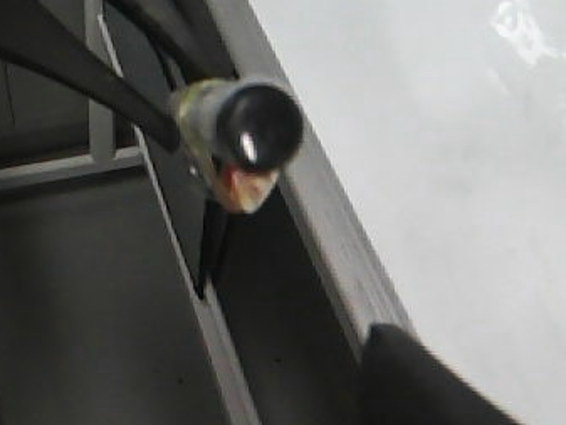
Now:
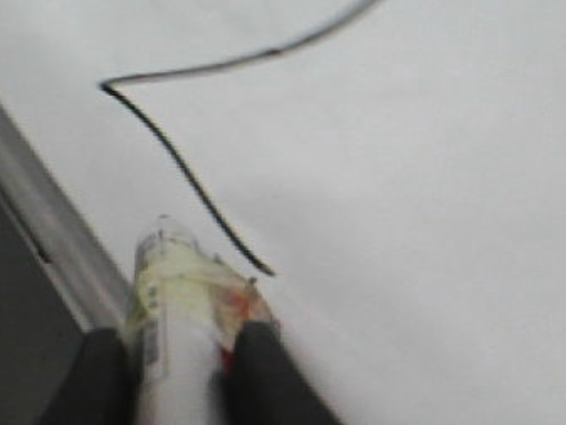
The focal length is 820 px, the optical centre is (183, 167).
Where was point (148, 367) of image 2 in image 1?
moved
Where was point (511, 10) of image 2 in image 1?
out of view
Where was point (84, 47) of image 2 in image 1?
[429, 125]
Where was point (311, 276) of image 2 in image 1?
out of view
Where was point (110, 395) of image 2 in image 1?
on the gripper
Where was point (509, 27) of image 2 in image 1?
out of view
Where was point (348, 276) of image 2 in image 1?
out of view
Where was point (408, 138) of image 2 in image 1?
out of view
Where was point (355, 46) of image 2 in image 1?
out of view
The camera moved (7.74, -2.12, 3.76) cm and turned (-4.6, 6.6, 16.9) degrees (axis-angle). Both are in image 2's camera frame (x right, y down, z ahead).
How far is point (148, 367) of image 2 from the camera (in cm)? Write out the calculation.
Match in image 1: it moved, so can't triangulate
Depth by eye ≈ 10.4 cm
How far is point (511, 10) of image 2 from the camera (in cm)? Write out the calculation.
Match in image 1: out of view, so can't triangulate
Depth by eye ≈ 18.6 cm
